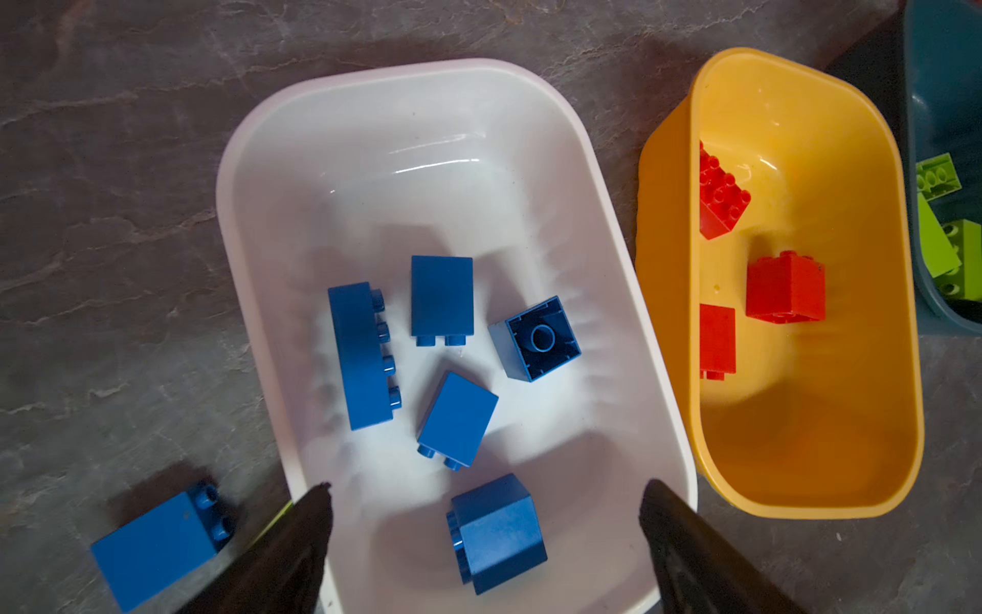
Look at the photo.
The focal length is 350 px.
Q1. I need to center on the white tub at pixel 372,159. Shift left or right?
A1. left

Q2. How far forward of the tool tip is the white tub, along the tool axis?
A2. 14.5 centimeters

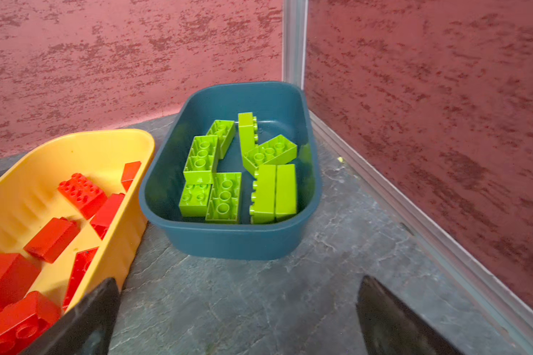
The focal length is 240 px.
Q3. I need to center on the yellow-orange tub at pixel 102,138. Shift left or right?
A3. left

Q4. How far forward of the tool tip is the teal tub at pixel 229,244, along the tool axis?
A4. 8.3 centimeters

